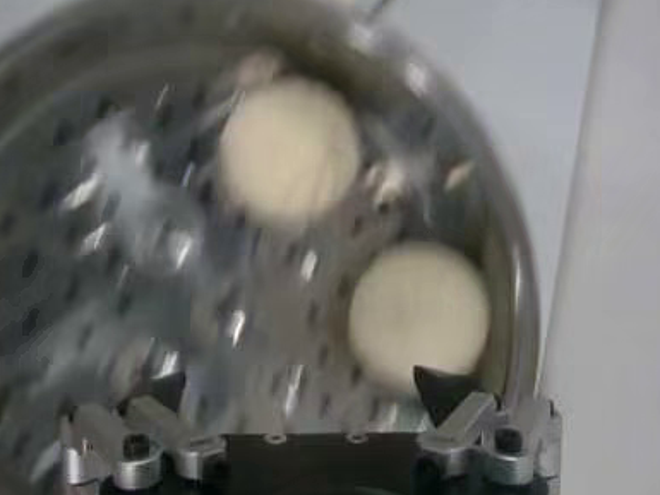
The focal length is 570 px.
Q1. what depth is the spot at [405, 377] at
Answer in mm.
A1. around 312 mm

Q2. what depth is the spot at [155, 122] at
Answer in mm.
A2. around 300 mm

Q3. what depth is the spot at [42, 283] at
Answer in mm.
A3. around 274 mm

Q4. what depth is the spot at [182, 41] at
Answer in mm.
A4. around 288 mm

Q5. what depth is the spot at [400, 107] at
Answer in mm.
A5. around 301 mm

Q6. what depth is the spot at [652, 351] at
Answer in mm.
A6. around 488 mm

